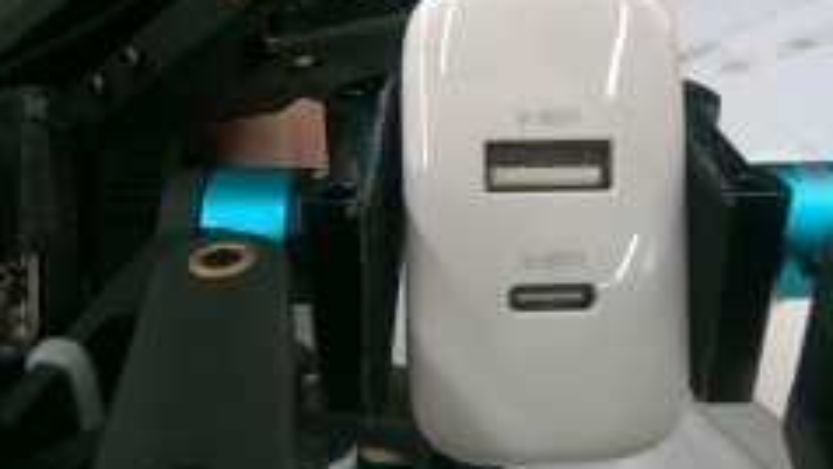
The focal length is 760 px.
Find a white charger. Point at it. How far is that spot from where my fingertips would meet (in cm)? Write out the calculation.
Where the fingertips would meet: at (515, 221), depth ≈ 11.2 cm
White charger: at (544, 201), depth ≈ 8.6 cm
Ahead = object depth - fingertip depth = 8.6 - 11.2 = -2.6 cm
Right of the fingertips ≈ 0.1 cm
Down from the fingertips ≈ -0.4 cm
Straight-line distance = √(ahead² + right² + down²) = √((-2.6)² + 0.1² + (-0.4)²) = 2.6 cm
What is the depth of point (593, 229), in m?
0.086
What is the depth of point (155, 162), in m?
0.147
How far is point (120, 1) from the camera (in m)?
0.130
